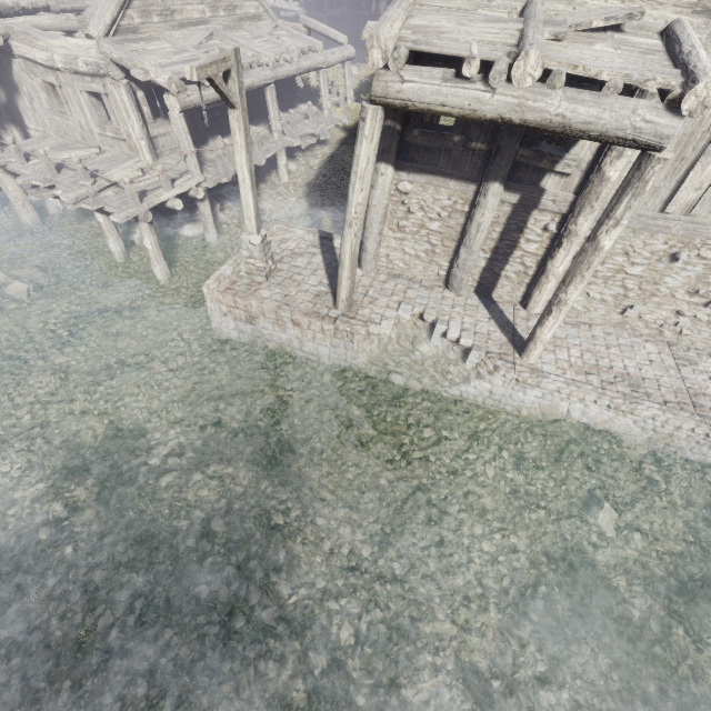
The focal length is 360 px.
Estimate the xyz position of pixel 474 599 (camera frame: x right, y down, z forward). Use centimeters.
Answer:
(208, 425, 620)

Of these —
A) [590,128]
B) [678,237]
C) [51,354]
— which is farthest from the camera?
[51,354]

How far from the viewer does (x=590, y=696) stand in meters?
5.42

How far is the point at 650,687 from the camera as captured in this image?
5523 mm

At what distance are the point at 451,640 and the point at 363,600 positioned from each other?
1.52 m

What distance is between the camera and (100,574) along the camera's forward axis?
617 cm

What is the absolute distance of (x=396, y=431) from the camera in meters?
8.41

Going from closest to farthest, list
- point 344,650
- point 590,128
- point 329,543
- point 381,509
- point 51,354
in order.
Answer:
point 590,128, point 344,650, point 329,543, point 381,509, point 51,354

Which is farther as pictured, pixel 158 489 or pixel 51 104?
pixel 51 104

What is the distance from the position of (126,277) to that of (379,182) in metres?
9.04

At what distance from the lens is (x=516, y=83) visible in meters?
5.23

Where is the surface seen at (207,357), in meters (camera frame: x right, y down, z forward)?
(-4.06, 0.05, 9.74)

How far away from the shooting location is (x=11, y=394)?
871cm

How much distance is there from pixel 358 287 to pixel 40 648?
9.20 m

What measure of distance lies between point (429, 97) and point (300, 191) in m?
10.7

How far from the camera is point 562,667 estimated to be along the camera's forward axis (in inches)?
222

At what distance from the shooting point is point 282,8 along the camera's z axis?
30250mm

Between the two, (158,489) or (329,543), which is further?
(158,489)

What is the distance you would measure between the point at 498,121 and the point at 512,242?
12.4ft

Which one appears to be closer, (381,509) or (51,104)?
(381,509)

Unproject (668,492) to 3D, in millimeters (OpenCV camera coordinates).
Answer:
(6708, 2943, 7625)

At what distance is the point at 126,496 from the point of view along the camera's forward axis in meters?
7.14

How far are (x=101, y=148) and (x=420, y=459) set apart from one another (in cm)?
1499
